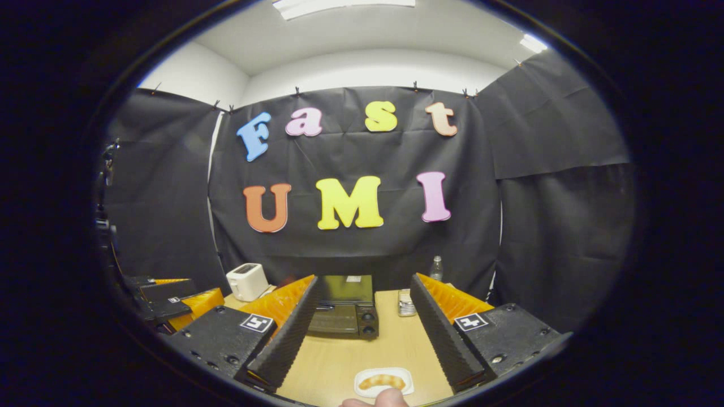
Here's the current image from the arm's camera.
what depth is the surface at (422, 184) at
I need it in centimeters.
About 94.8 centimeters from the camera.
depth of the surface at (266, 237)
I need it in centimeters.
Its depth is about 93.0 centimeters.
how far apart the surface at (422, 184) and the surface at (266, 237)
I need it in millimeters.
They're about 948 millimeters apart.
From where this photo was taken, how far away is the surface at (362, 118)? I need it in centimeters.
About 98.5 centimeters.
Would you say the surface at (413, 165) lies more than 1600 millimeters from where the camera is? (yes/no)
No.
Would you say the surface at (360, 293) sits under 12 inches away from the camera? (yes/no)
No.
